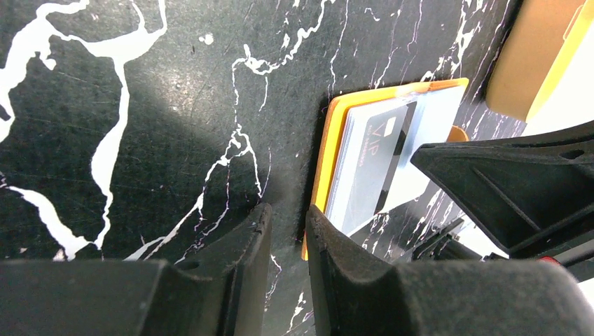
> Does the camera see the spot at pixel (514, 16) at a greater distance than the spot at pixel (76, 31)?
yep
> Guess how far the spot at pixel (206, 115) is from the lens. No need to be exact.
roughly 10 centimetres
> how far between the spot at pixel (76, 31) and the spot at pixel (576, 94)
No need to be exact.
roughly 77 centimetres
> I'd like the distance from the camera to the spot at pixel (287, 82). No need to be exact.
roughly 12 centimetres
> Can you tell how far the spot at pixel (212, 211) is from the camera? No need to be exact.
roughly 13 centimetres
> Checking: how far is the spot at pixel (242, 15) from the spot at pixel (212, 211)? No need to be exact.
roughly 8 centimetres
